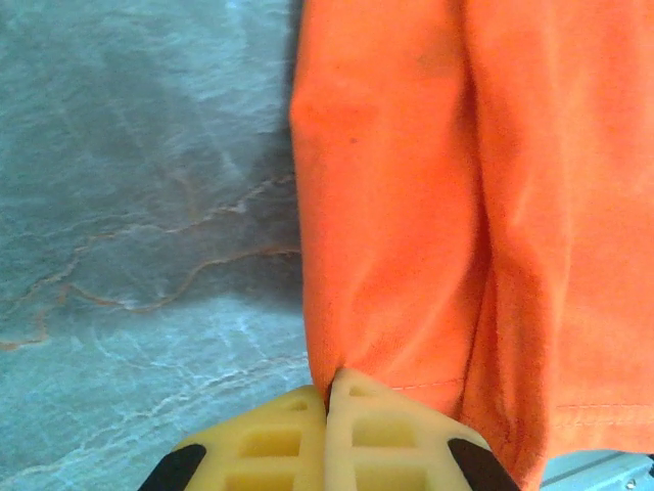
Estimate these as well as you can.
Depth to the spot at 612,260, please.
roughly 0.155 metres
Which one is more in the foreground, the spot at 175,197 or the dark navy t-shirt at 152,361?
no dark navy t-shirt visible
Locate the orange t-shirt and estimate the distance from the camera (meters).
460,184, 0.133 metres
